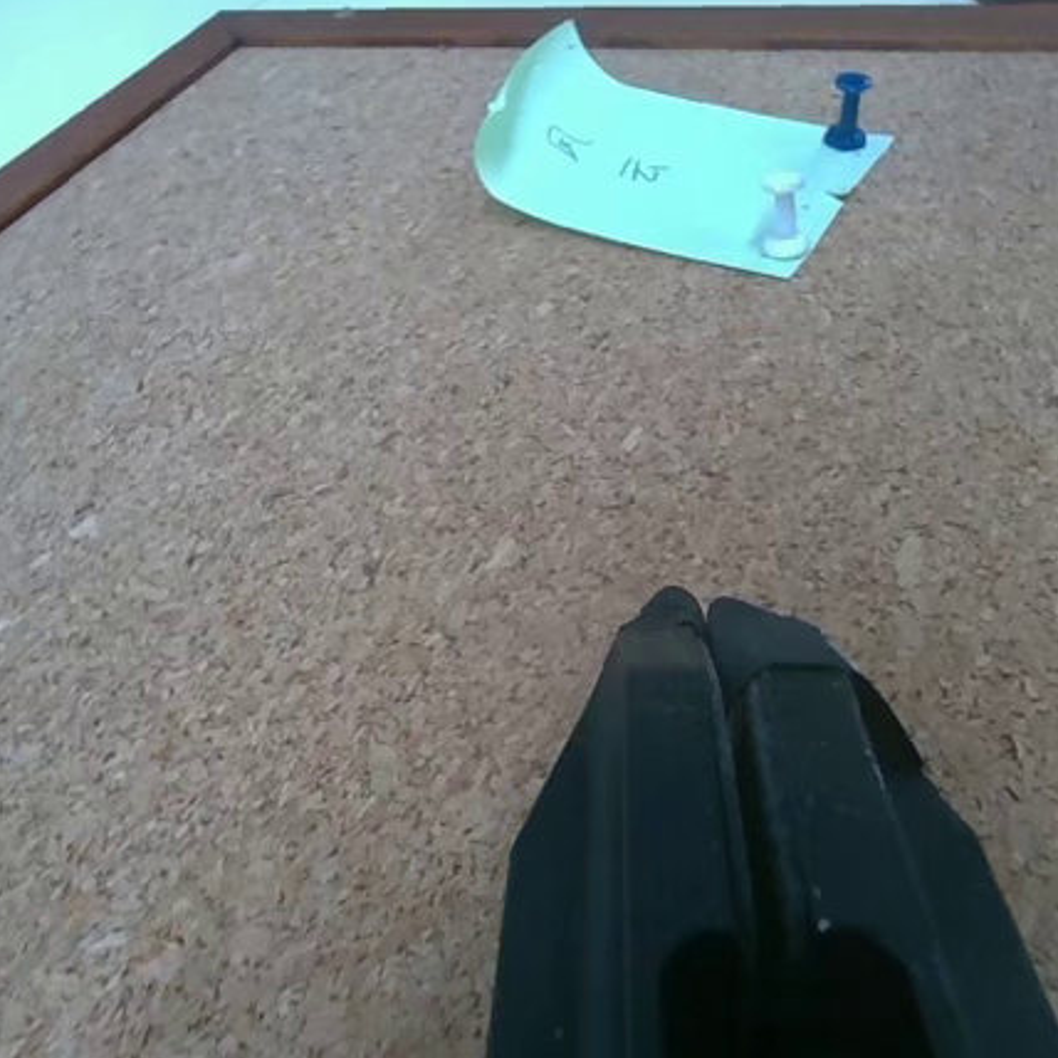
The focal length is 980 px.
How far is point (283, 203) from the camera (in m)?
0.19
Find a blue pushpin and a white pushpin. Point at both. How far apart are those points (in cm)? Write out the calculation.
Blue pushpin: pixel (846, 134), depth ≈ 17.8 cm
White pushpin: pixel (784, 241), depth ≈ 15.9 cm
Offset across the image ≈ 3.0 cm
Depth offset = 17.8 − 15.9 = 1.9 cm
Total distance = √(offset across the image² + depth offset²) = √(3.0² + 1.9²) = 3.6 cm
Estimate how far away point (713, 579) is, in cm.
11.6
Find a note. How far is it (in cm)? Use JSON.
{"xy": [609, 159], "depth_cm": 18.5}
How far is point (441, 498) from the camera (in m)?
0.13
